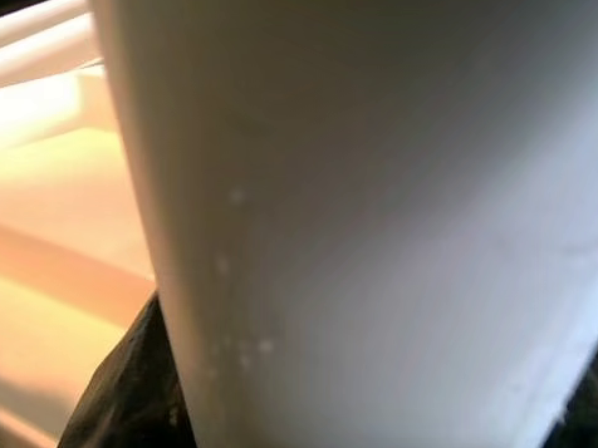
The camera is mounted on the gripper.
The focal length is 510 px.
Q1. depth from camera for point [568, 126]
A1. 0.047 metres

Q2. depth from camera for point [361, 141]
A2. 0.045 metres

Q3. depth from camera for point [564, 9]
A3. 0.042 metres

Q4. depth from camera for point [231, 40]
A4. 0.043 metres

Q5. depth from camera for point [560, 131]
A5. 0.047 metres

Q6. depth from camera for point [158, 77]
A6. 0.049 metres

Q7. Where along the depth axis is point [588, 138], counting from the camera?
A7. 0.048 metres

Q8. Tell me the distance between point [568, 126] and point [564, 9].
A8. 0.010 metres

